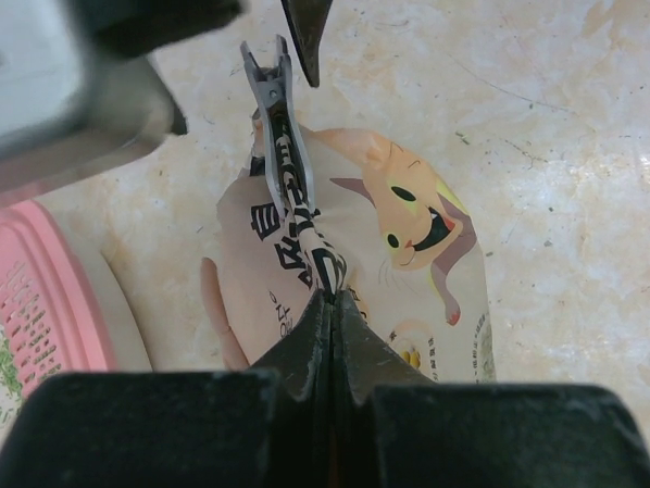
[request] depth of the spot at pixel 402,288 relative to the spot at pixel 432,414, how much more
[millimetres] Return JSON.
[reply] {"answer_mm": 154}
[request] Let me know the depth of the spot at pixel 247,121. [millimetres] Return JSON.
[reply] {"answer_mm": 376}
[request] Is the spot at pixel 398,315 less than 340 mm from the camera? Return JSON.
[reply] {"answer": true}
[request] Estimate how far from the lens the spot at pixel 522,35 is. [millimetres] Return JSON.
[reply] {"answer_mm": 316}
[request] how far apart the spot at pixel 522,35 and the spot at pixel 402,288
[millimetres] Return JSON.
[reply] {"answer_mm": 248}
[request] How far from the camera would you say the spot at pixel 403,171 is, in millimetres? Return JSON.
[reply] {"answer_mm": 214}
[request] Roughly how far is the spot at pixel 432,414 from the spot at pixel 398,315 in the actual scene, in millimetres? Return JSON.
[reply] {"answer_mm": 151}
